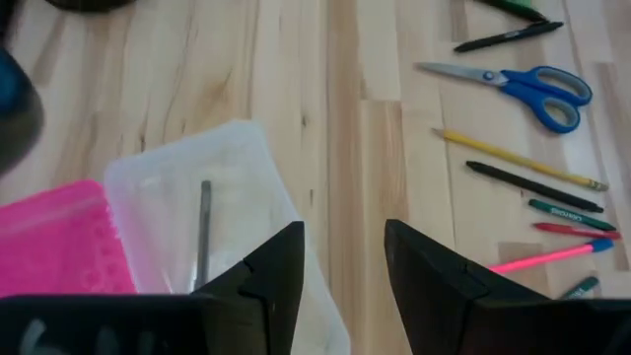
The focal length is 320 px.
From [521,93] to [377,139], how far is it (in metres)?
0.172

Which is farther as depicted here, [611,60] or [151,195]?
[611,60]

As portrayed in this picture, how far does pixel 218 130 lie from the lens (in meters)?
0.274

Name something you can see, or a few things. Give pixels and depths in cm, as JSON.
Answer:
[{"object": "box", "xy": [213, 232], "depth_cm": 28.3}]

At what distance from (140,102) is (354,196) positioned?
0.230 m

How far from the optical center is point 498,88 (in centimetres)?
35.3

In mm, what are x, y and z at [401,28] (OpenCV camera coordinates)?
(96, -175, 364)

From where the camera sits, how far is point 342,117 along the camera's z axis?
0.327 m

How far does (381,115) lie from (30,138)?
337mm

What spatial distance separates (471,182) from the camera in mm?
321

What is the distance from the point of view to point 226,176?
0.960 ft

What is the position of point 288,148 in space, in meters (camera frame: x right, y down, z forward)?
(-0.029, -0.032, 0.314)

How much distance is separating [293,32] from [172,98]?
0.483 ft

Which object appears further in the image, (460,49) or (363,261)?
(460,49)

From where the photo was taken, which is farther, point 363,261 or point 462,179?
point 462,179

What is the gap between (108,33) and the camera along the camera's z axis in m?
0.330

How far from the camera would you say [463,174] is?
32.3 cm

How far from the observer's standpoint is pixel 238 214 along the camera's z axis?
0.287 metres
